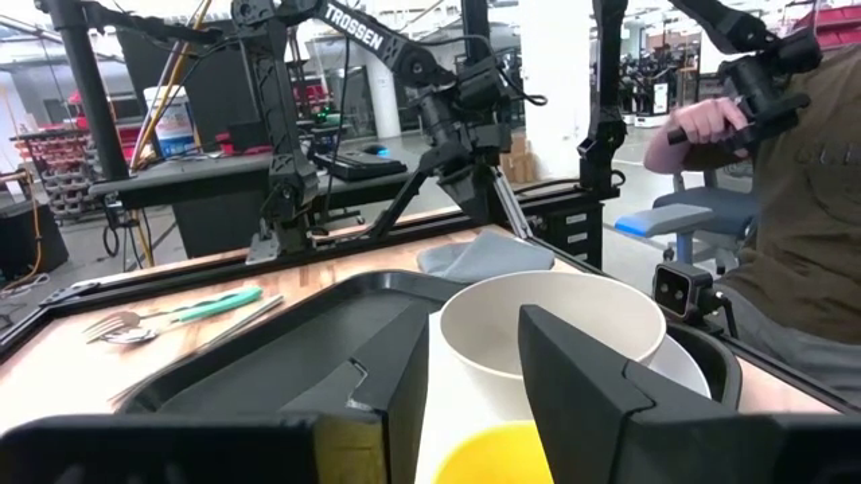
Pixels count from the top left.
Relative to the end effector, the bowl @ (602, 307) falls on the right.
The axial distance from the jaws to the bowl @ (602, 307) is 24.6 centimetres.
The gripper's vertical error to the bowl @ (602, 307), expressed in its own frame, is 12.6 centimetres down.
